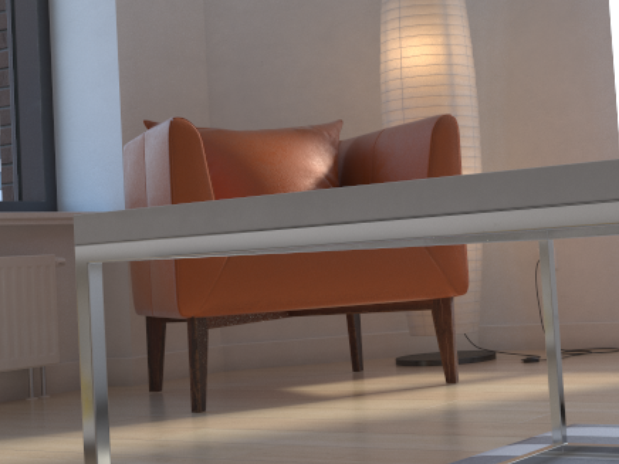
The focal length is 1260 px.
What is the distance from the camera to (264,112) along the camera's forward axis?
481 cm

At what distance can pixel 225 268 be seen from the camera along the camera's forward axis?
3.42m

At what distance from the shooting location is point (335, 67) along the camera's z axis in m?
4.85

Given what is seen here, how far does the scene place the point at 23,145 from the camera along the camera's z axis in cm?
466

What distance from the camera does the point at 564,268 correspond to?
465 cm

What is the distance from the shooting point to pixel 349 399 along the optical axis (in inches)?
137

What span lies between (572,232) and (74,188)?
2722 millimetres

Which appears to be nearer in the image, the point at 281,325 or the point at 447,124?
the point at 447,124

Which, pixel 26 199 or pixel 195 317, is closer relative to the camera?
pixel 195 317

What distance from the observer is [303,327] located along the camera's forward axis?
4803 mm

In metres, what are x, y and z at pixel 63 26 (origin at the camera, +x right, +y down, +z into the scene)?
(-0.88, -0.74, 4.61)

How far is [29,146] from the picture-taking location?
464 centimetres

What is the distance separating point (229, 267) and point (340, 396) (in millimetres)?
496

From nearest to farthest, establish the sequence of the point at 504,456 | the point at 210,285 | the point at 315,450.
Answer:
the point at 504,456, the point at 315,450, the point at 210,285

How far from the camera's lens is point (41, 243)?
432 centimetres

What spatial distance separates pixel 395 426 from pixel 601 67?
7.11ft

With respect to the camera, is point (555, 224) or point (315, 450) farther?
point (315, 450)

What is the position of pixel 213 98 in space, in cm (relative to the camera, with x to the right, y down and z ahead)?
(-36, -51, 479)

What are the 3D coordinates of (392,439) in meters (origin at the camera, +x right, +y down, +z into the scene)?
(0.18, 0.43, 2.66)

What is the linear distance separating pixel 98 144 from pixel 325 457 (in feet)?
7.52

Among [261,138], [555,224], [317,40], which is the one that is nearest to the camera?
[555,224]

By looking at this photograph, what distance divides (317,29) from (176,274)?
1751mm

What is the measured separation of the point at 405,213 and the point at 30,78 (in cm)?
371
